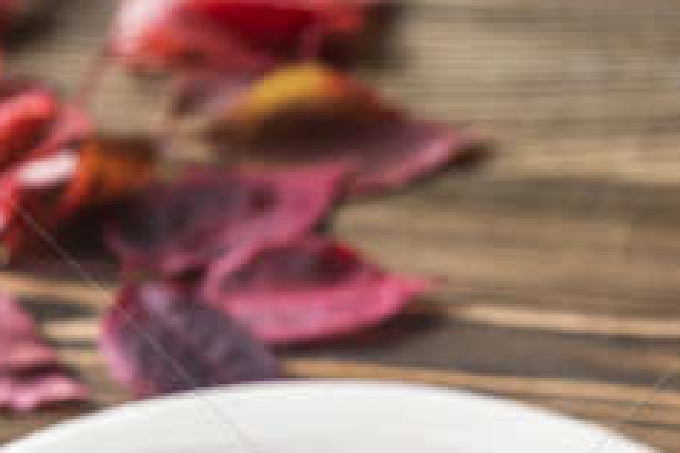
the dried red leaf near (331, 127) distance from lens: 58.8 cm
